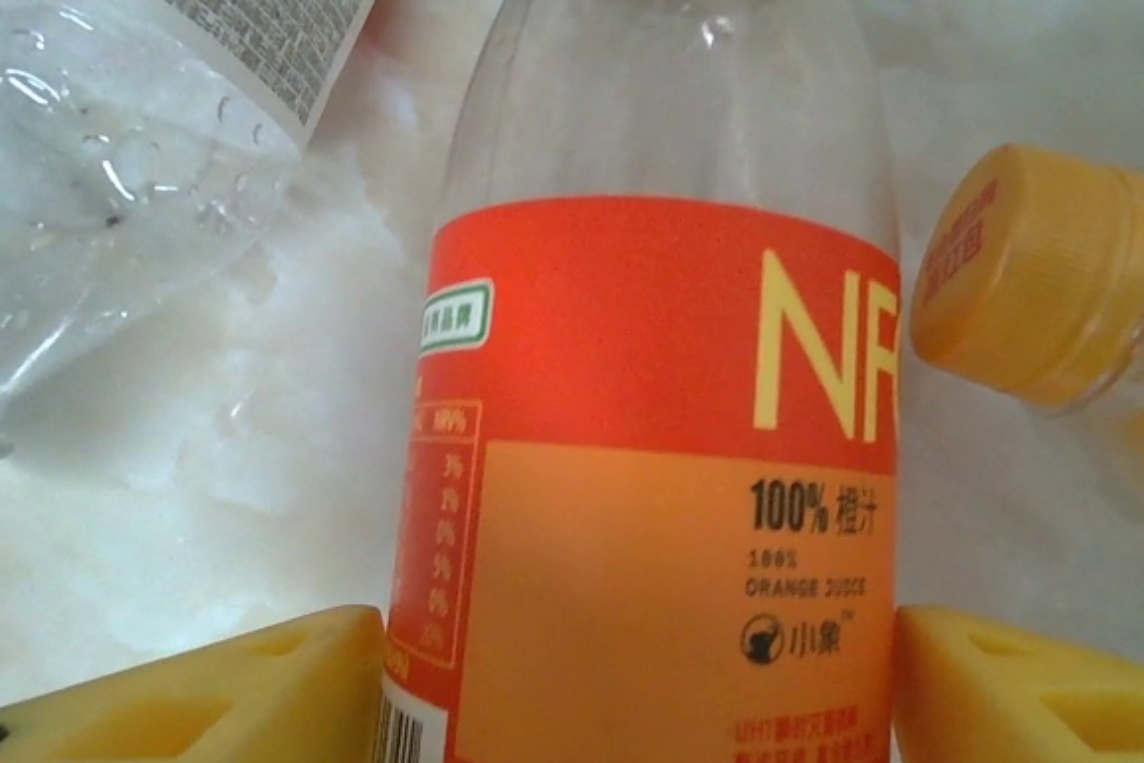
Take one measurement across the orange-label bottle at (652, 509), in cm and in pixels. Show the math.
Actual span ≈ 5.2 cm
Edge pixels: (405, 502), (894, 517)
Span in pixels = √((894 − 405)² + (517 − 502)²) = 489 px
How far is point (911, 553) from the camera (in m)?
0.125
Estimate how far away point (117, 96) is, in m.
0.086
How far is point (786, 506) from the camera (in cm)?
7.3
